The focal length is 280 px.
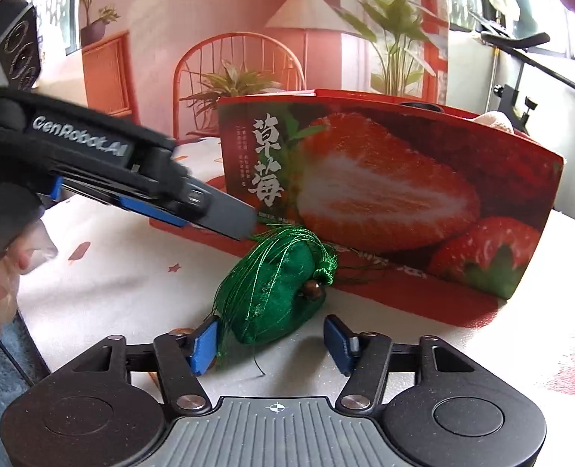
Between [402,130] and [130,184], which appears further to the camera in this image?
[402,130]

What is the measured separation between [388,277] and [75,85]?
150.7 centimetres

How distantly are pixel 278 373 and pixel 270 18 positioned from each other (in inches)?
35.12

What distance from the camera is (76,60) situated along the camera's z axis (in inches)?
33.06

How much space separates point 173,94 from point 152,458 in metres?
0.938

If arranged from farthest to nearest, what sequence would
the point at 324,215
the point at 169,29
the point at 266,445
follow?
the point at 169,29, the point at 324,215, the point at 266,445

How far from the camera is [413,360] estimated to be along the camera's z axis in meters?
0.084

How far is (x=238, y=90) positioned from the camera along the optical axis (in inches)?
30.63

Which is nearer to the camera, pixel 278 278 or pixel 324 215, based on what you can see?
pixel 278 278

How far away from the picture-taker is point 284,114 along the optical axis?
224 mm

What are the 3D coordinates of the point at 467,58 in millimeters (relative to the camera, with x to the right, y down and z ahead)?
(887, -877, 952)

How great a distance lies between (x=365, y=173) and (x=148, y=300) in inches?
7.83

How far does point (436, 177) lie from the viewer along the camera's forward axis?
18.0 centimetres

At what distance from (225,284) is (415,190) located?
0.498ft

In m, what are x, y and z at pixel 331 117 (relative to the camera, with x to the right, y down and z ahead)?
(0.035, -0.091, 0.203)

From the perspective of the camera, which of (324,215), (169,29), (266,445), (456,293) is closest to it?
(266,445)

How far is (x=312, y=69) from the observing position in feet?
2.473

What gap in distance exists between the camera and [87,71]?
656 mm

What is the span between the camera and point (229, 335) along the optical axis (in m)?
0.171

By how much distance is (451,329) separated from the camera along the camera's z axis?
0.166 meters

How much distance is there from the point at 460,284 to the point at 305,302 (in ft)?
0.492

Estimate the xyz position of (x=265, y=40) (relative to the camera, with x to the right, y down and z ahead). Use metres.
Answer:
(-0.057, -0.588, 0.694)
